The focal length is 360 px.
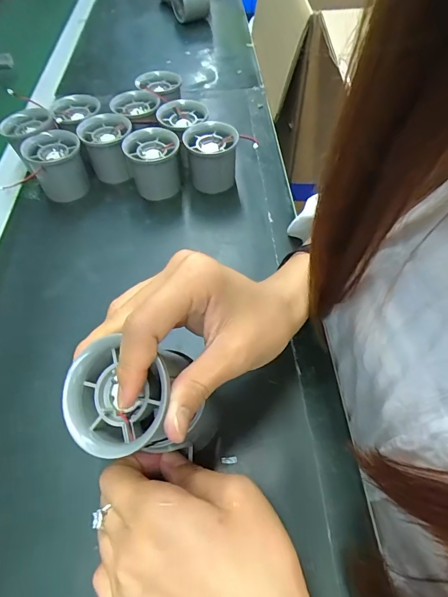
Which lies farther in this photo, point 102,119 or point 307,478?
point 102,119

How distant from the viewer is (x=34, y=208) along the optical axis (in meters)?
0.388

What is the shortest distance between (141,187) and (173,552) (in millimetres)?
374

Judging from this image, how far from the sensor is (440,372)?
141mm

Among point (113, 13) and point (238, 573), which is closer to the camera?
point (238, 573)

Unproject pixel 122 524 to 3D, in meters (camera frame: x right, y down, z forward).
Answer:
(-0.046, 0.103, 0.166)

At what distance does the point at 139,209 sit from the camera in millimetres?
388

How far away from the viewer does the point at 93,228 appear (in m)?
0.373

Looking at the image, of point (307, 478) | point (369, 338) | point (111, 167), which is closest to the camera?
point (369, 338)

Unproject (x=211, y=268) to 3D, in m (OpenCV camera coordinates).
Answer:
(-0.006, -0.014, 0.174)

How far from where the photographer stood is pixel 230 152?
0.360 metres

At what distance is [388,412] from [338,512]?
0.087 metres

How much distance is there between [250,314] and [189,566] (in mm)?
112

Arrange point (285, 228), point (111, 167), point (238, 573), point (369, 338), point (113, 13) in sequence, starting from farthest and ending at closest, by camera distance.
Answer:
1. point (113, 13)
2. point (111, 167)
3. point (285, 228)
4. point (369, 338)
5. point (238, 573)

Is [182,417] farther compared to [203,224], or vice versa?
[203,224]

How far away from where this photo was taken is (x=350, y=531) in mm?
212

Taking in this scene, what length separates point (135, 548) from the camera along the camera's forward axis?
155mm

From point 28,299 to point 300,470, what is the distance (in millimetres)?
263

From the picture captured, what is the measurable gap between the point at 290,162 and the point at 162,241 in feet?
0.922

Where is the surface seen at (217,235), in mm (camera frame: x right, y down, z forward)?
(-7, -64, 368)

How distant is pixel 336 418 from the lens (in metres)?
0.257

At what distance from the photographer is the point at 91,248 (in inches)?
14.13
